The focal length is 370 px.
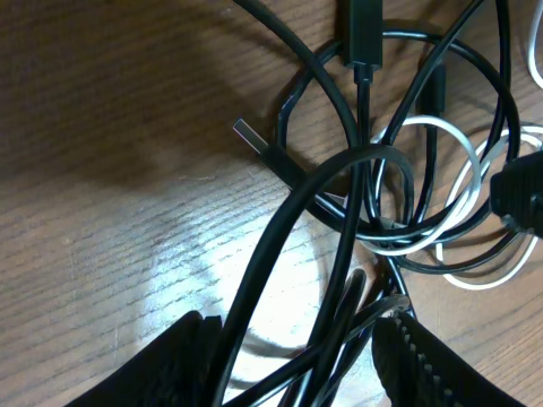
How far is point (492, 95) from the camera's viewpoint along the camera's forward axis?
171 millimetres

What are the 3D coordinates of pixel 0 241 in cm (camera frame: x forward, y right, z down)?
(13.3, -9.3, 1.3)

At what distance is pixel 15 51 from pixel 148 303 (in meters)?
0.10

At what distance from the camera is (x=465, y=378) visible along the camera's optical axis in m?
0.06

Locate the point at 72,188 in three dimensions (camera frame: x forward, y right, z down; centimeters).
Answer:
(13.5, -7.0, -0.5)

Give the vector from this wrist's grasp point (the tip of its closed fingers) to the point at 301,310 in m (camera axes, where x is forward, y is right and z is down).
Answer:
(0.076, 0.008, 0.016)

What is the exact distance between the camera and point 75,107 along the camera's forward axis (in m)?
0.13

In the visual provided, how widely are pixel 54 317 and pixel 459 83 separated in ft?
0.65

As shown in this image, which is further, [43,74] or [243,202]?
[243,202]

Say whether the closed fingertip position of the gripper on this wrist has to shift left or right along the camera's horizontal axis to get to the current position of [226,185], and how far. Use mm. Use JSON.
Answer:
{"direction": "left", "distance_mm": 24}

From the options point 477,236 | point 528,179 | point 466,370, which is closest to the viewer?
point 466,370

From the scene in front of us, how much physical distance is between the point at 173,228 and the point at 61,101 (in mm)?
58

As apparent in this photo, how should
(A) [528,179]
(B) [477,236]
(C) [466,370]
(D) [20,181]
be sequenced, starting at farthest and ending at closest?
1. (B) [477,236]
2. (D) [20,181]
3. (A) [528,179]
4. (C) [466,370]

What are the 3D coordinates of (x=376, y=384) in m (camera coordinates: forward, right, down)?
(0.195, 0.057, 0.099)

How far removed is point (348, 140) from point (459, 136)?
5.2 cm

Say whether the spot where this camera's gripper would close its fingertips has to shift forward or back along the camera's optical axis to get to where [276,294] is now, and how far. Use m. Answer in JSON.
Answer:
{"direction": "forward", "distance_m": 0.071}

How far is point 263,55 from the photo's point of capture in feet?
0.46

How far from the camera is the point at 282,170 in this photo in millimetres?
146

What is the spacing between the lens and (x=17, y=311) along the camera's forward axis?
0.14 m

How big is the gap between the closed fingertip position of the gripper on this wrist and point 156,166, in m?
0.08

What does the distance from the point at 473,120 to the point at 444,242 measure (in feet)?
0.20

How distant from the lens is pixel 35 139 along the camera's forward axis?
0.420 ft

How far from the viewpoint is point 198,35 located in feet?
0.44

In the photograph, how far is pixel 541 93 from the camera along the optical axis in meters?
0.18

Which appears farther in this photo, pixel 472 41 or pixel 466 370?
pixel 472 41

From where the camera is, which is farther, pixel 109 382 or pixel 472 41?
pixel 472 41

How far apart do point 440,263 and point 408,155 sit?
62mm
